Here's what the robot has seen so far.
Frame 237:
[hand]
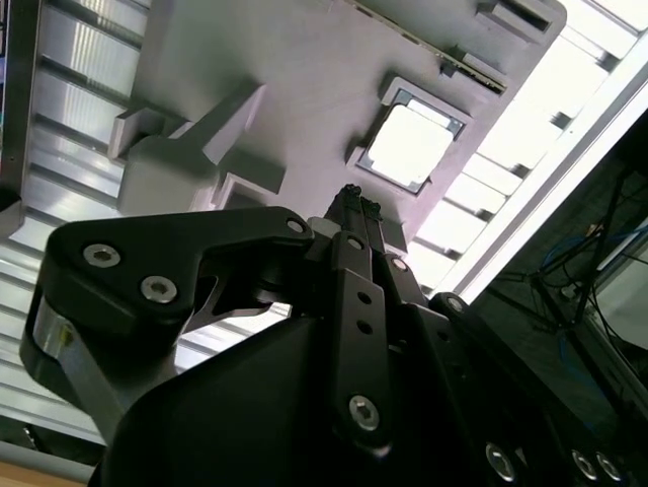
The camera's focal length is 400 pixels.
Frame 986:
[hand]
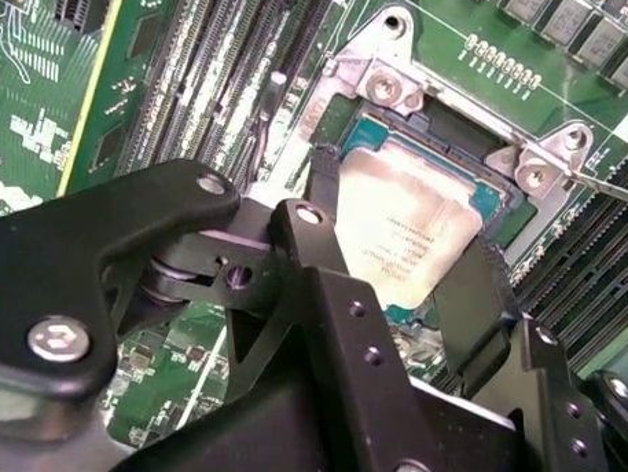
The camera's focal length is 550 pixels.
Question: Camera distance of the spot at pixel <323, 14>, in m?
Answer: Roughly 0.133 m

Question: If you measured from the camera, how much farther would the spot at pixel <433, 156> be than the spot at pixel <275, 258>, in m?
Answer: Roughly 0.039 m

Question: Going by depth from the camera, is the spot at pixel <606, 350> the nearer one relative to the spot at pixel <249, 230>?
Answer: No

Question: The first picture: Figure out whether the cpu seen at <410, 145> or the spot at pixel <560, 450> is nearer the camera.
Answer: The spot at pixel <560, 450>

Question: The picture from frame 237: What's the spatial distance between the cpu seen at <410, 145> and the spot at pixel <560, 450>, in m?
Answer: Roughly 0.202 m

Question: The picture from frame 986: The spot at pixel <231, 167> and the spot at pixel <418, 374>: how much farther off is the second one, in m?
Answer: Roughly 0.032 m

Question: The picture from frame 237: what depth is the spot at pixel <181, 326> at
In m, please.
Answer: Roughly 0.072 m

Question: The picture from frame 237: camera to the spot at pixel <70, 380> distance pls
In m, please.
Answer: Roughly 0.075 m

